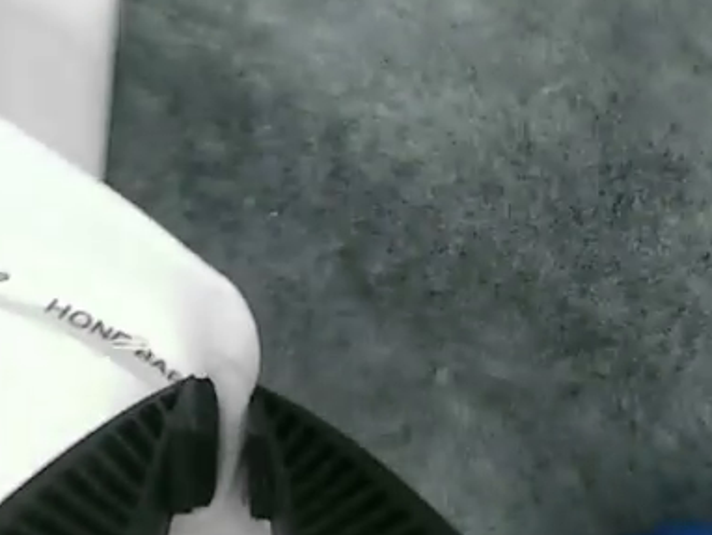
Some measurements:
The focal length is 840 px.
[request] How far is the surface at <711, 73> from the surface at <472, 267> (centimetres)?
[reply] Going straight from the surface at <711, 73> to the surface at <472, 267> covers 7.7 cm.
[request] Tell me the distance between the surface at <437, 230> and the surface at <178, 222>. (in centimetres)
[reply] The actual distance between the surface at <437, 230> and the surface at <178, 222> is close to 6.2 cm.
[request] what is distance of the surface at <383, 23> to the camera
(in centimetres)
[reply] The image puts the surface at <383, 23> at a depth of 19.8 cm.
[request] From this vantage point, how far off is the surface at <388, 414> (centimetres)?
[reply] From where the picture was taken, the surface at <388, 414> is about 20.3 cm away.
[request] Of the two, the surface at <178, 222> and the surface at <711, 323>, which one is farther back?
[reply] When the surface at <178, 222> and the surface at <711, 323> are compared by camera distance, the farther is the surface at <711, 323>.
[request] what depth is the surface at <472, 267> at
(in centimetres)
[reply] The surface at <472, 267> lies at roughly 20.6 cm from the camera.
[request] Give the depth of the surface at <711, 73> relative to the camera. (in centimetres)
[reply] The range from the camera to the surface at <711, 73> is 21.6 cm.
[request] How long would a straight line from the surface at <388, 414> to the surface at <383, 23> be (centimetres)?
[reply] Measured in 3D, the distance from the surface at <388, 414> to the surface at <383, 23> is 9.3 cm.
